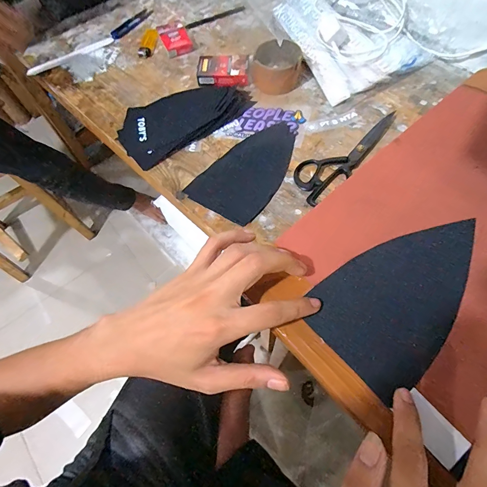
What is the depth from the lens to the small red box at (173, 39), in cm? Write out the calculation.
Edges: (166, 25), (181, 55)
Physical size across the line of sight ≈ 6.7 cm
Size in the image = √((181 − 166)² + (55 − 25)²) = 34 px
Focal length ≈ 320 px
Depth = focal length × physical size ÷ size in the image = 320 × 6.7 ÷ 34 = 63.1 cm
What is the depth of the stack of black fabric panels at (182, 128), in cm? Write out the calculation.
Edges: (127, 155), (241, 90)
Physical size across the line of sight ≈ 22.6 cm
Size in the image = √((241 − 127)² + (155 − 90)²) = 131 px
Depth = focal length × physical size ÷ size in the image = 320 × 22.6 ÷ 131 = 55.2 cm
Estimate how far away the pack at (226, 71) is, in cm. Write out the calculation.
Edges: (196, 71), (247, 71)
Physical size across the line of sight ≈ 9.3 cm
Size in the image = 247 − 196 = 51 px
Depth = focal length × physical size ÷ size in the image = 320 × 9.3 ÷ 51 = 58.4 cm
